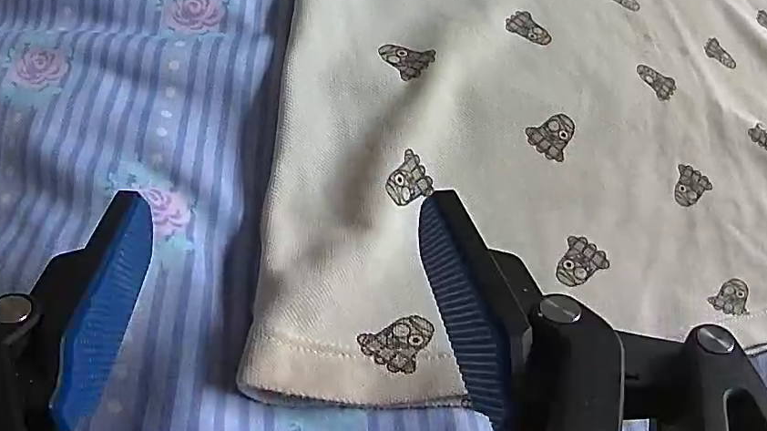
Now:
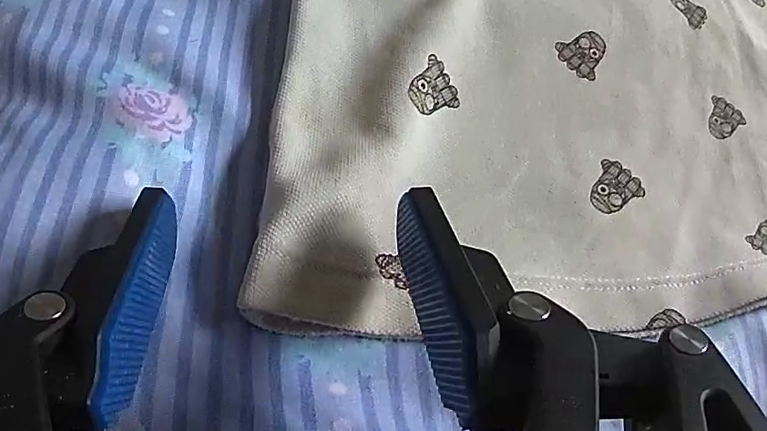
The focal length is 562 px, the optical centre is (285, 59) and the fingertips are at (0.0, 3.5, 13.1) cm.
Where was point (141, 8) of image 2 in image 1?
[141, 110]
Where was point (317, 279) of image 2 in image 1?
[305, 358]
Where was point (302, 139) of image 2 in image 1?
[291, 234]
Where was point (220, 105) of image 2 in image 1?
[216, 202]
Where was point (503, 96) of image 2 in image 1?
[475, 183]
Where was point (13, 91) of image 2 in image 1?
[26, 186]
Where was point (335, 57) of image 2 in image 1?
[319, 155]
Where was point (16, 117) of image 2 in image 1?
[31, 212]
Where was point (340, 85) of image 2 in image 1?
[324, 182]
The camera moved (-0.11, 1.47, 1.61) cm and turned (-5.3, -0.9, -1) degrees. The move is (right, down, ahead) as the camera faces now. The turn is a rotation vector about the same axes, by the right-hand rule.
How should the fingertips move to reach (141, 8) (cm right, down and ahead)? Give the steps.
In image 1: (141, 110)
Lens distortion: small
Corrected for the turn = (141, 110) rotated by (5.3, 0.9, 1) degrees = (151, 55)
Parallax in y = 55 - 8 = 47 px
Pixels from centre = 55 - 59 = -4 px
Depth = (focal length * move down - pixels from centre * move ahead) / parallax = (562 * 1.47 - (-4) * 1.61) / 47 = (826.14 - (-6.44)) / 47 = 832.58 / 47 = 17.7 cm
Right of the camera: about -4.7 cm
Down from the camera: about -1.6 cm
From the fingertips = (right, down, depth) - fingertips = (-4.7, -1.6, 17.7) - (0.0, 3.5, 13.1) = (-4.7, -5.1, 4.6) cm
Between the fingers? no
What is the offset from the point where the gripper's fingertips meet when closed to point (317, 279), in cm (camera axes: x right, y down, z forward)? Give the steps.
In image 1: (305, 358)
Lens distortion: too large to triangulate
Estimated depth: about 11.7 cm
Right of the camera: about 0.7 cm
Down from the camera: about 4.9 cm
From the fingertips = (right, down, depth) - fingertips = (0.7, 4.9, 11.7) - (0.0, 3.5, 13.1) = (0.7, 1.4, -1.4) cm
Between the fingers? yes
